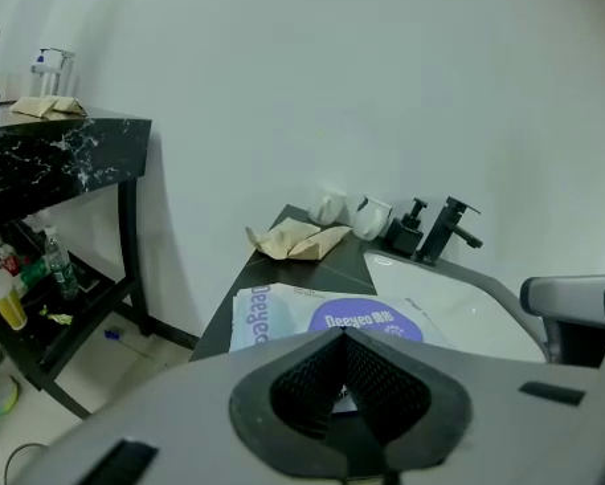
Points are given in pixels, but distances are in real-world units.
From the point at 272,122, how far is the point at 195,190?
26.7 cm

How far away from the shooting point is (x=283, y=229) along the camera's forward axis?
281mm

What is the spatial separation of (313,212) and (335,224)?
7.7cm

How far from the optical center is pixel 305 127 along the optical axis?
0.419m

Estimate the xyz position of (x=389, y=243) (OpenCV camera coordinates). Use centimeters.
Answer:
(21.8, 0.3, 46.9)

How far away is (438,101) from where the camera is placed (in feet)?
1.133

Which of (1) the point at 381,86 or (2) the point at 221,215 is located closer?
(1) the point at 381,86

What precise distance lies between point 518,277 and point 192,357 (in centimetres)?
100.1

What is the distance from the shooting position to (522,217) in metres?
0.419

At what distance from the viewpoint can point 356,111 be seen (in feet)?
1.282

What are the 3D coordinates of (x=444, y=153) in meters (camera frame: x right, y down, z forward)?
(0.351, -0.227, 0.395)

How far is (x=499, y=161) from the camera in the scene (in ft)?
1.204

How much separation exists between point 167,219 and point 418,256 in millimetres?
719

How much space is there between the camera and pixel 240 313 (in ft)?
0.517

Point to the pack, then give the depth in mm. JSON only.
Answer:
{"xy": [334, 321], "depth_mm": 165}

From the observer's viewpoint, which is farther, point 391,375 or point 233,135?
point 233,135

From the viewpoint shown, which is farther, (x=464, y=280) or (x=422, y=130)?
(x=464, y=280)

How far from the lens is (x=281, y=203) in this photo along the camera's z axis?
498mm
